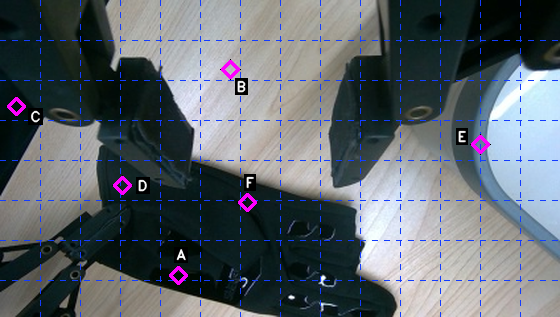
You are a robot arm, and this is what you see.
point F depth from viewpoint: 19 centimetres
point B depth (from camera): 18 centimetres
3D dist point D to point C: 11 centimetres
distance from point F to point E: 14 centimetres
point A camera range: 20 centimetres
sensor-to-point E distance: 9 centimetres
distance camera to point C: 21 centimetres
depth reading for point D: 19 centimetres
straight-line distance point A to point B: 15 centimetres
